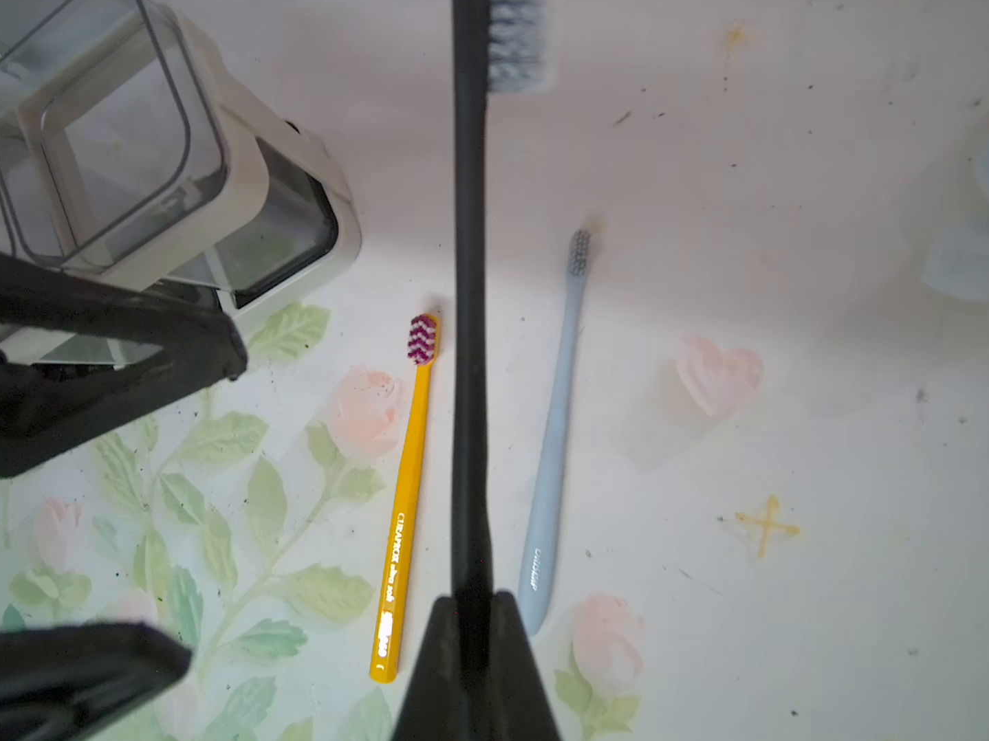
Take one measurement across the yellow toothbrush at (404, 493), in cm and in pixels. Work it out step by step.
Actual size ≈ 17.7 cm
Endpoints: (382, 683), (426, 314)
Size in the image = √((426 − 382)² + (683 − 314)²) = 372 px
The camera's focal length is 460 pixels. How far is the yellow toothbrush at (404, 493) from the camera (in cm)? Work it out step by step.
Distance = focal length × actual size / size in the image = 460 × 17.7 / 372 = 21.9 cm
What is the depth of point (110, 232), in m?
0.159
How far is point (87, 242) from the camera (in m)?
0.158
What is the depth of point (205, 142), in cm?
16.0
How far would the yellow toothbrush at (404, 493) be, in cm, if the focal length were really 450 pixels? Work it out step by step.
Distance = focal length × actual size / size in the image = 450 × 17.7 / 372 = 21.4 cm
